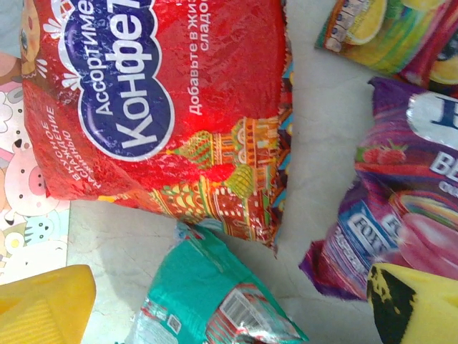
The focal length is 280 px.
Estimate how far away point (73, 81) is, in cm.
17.1
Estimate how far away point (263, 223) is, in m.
0.201
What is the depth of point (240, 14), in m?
0.160
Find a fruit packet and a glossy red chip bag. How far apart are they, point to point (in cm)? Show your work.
Fruit packet: at (398, 218), depth ≈ 15.5 cm
Glossy red chip bag: at (158, 100), depth ≈ 17.5 cm
Gap in the image plane ≈ 15.5 cm
Depth gap = 17.5 - 15.5 = 2.0 cm
Distance = √(gap in the image plane² + depth gap²) = √(15.5² + 2.0²) = 15.6 cm
